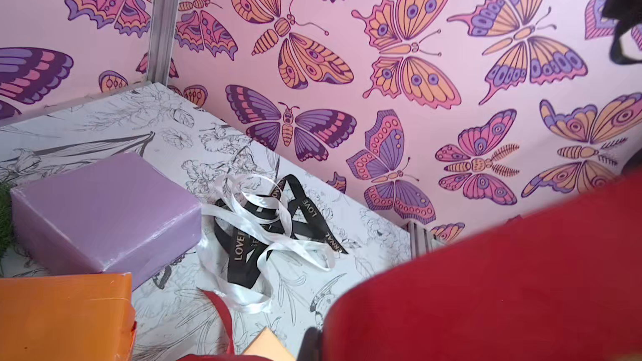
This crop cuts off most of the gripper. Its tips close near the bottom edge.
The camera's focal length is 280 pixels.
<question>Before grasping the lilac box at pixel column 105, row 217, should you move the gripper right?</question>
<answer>No</answer>
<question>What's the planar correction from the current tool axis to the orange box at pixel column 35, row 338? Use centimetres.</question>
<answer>21.4 to the left; 10.2 down</answer>
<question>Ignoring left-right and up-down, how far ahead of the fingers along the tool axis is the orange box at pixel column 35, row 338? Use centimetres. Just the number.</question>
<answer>7.5</answer>
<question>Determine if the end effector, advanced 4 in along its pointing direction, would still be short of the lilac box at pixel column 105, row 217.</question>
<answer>Yes</answer>
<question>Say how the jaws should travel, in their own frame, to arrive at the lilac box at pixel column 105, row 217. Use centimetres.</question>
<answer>23.2 to the left; 7.5 down; 19.0 forward</answer>
